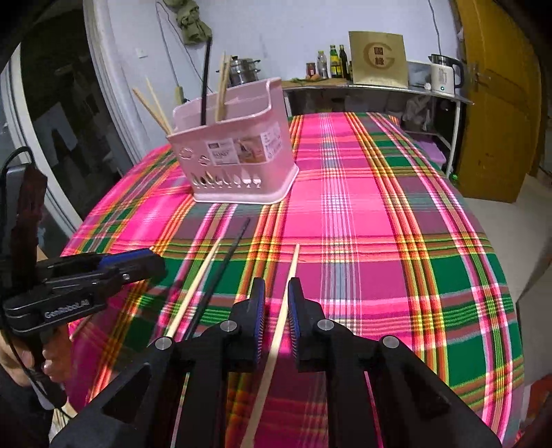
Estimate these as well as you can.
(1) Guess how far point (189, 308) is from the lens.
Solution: Around 6.8 inches.
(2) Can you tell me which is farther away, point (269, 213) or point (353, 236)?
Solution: Point (269, 213).
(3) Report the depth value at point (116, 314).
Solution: Around 7.0 inches.
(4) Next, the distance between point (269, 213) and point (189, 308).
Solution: Around 5.3 inches.
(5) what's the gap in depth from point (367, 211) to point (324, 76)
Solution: Around 36.0 inches.
